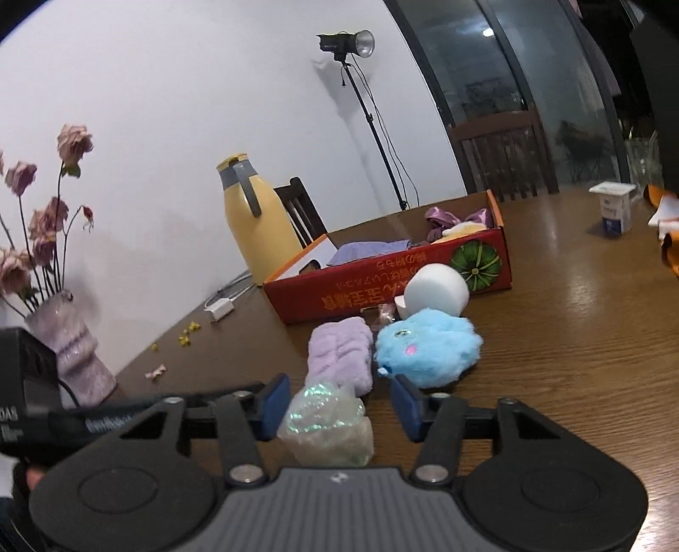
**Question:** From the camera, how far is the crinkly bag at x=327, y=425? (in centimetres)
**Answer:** The depth is 12.1 centimetres.

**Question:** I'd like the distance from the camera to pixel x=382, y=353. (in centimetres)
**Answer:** Approximately 25.0 centimetres.

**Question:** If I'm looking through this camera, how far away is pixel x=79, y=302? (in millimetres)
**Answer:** 563 millimetres or so.

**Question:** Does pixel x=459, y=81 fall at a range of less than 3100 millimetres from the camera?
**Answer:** Yes

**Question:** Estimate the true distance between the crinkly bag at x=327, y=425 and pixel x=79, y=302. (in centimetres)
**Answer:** Straight line: 76.1 centimetres.

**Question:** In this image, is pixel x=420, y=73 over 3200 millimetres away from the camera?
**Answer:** No

